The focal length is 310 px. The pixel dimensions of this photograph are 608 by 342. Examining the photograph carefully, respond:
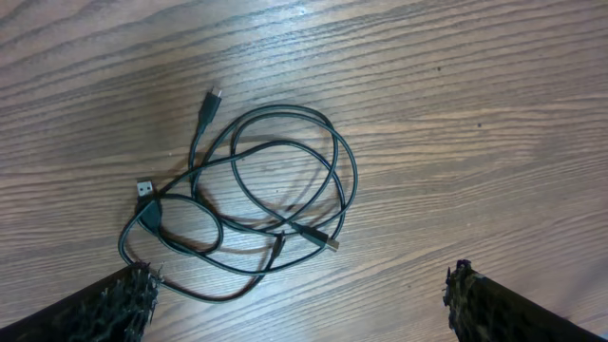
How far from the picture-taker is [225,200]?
0.958 feet

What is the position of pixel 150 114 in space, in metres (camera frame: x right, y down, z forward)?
(-0.127, -0.047, 0.252)

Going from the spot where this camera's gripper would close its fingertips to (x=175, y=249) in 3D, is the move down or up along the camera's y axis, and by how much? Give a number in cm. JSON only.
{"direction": "down", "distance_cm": 3.9}

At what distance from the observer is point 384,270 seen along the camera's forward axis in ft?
1.208

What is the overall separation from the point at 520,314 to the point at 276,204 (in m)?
0.251

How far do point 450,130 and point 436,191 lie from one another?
70 millimetres

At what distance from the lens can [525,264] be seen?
0.427 meters

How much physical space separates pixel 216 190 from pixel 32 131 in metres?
0.146

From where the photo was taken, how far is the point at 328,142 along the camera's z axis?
297mm

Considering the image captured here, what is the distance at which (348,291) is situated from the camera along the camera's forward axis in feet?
1.202

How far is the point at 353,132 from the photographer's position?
299 millimetres

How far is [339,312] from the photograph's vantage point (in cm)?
37.5

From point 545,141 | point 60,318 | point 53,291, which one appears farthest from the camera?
point 545,141

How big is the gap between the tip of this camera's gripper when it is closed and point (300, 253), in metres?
0.243

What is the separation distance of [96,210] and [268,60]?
0.198 meters

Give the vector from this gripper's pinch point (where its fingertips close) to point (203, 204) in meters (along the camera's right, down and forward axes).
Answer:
(-0.091, -0.003, 0.186)

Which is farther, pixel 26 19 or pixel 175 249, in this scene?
pixel 175 249

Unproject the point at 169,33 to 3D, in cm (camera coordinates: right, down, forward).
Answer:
(-10.4, -10.6, 23.6)

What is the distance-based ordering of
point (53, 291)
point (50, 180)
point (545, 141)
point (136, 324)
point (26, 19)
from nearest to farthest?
point (136, 324) < point (26, 19) < point (50, 180) < point (53, 291) < point (545, 141)

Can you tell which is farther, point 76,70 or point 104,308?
point 76,70

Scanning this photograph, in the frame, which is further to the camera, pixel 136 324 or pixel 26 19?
pixel 26 19

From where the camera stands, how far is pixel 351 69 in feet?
0.912

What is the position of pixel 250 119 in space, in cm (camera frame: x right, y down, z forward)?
(-4.8, -4.5, 26.9)

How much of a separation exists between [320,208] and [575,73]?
0.318 meters

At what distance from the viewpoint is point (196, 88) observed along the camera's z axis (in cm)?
25.3

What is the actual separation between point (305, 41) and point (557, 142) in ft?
1.072

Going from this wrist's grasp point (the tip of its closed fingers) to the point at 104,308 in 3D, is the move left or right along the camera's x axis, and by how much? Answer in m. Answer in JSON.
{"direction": "left", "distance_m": 0.048}
